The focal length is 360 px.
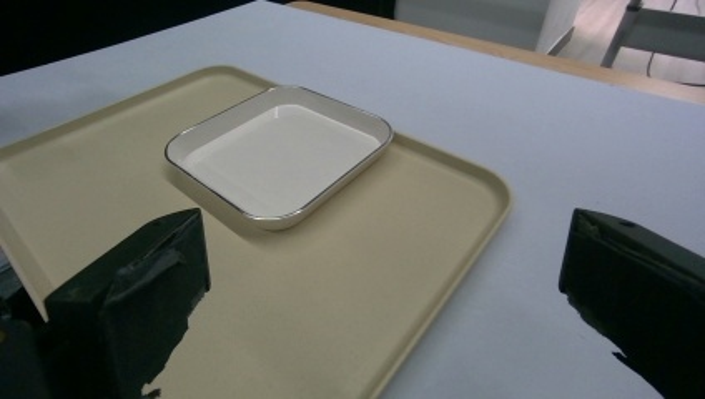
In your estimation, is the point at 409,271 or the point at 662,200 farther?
the point at 662,200

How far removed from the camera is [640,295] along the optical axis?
67 mm

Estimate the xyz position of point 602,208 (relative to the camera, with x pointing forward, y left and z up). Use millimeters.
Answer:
(257, -180, -7)

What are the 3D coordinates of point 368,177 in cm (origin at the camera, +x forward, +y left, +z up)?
(28.9, -1.3, 1.8)

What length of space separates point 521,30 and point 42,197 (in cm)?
167.4

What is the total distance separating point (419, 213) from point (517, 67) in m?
0.288

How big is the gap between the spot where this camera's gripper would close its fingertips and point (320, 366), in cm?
10.9

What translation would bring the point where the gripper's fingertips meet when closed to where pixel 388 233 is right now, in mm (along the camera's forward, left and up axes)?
(133, -16, -17)

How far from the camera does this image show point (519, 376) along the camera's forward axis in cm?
17.8

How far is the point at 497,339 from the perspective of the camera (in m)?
0.192

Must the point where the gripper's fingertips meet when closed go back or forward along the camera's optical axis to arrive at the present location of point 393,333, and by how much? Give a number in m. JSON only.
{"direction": "forward", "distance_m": 0.082}

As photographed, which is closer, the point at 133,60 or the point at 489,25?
the point at 133,60

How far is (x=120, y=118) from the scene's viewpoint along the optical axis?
0.370m

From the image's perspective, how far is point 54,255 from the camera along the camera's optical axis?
0.244 m

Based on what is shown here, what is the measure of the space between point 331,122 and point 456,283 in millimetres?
203

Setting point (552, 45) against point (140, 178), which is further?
point (552, 45)

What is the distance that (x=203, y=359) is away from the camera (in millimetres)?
189

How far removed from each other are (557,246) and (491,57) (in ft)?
1.020

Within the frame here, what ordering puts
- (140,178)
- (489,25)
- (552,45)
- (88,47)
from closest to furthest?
(140,178)
(88,47)
(489,25)
(552,45)

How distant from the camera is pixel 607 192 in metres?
0.271

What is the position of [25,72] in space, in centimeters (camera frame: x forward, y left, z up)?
(45.6, 41.3, 16.1)

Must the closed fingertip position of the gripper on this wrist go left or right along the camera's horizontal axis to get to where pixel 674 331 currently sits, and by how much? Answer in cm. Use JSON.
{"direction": "right", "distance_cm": 4.7}

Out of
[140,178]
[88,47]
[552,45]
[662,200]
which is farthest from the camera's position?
[552,45]

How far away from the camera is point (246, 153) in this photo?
0.318 metres

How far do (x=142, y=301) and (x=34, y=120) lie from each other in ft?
1.447

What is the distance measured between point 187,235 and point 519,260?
208 millimetres

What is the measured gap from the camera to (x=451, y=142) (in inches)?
12.75
